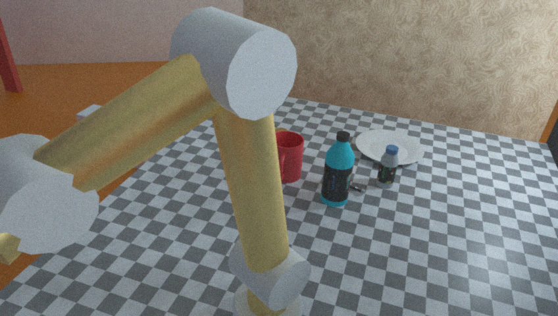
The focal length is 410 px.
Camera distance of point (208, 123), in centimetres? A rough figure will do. Approx. 131 centimeters
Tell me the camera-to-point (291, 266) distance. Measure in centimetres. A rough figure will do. Approx. 62 centimeters
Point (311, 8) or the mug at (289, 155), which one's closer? The mug at (289, 155)
